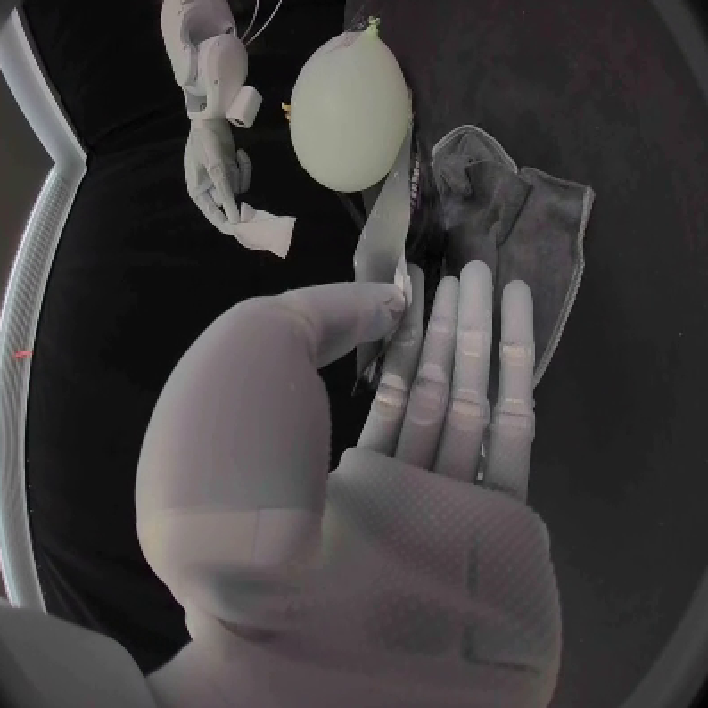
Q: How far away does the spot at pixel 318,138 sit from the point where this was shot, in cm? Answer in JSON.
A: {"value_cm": 23.3}
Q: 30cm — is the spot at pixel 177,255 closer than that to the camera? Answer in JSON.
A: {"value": false}
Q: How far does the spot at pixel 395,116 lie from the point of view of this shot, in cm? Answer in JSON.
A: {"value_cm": 22.8}
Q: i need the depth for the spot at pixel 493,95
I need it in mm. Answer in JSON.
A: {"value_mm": 141}
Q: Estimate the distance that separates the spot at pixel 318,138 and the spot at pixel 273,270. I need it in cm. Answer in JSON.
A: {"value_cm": 58.1}
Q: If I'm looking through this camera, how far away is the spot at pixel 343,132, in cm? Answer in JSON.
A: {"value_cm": 22.8}
